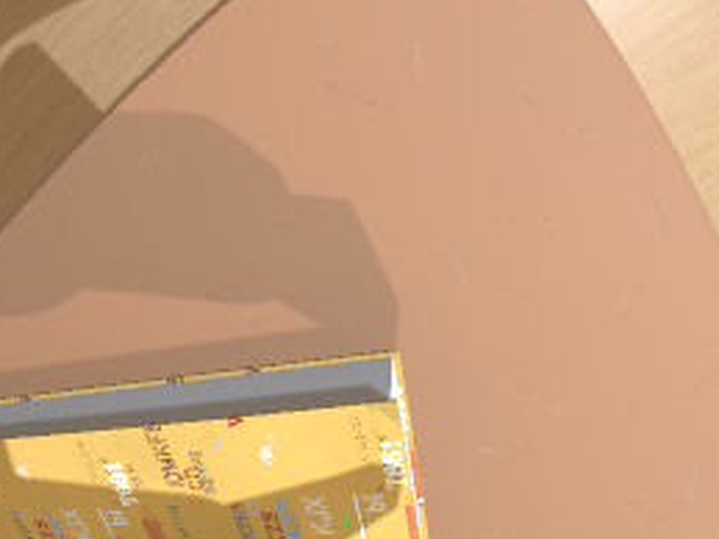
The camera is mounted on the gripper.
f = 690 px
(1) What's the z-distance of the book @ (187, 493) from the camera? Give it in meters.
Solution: 0.185 m.
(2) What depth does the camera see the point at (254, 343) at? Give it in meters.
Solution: 0.191 m.
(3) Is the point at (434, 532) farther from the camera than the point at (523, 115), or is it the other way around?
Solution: The point at (434, 532).
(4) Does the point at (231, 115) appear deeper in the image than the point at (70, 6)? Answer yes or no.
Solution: No.
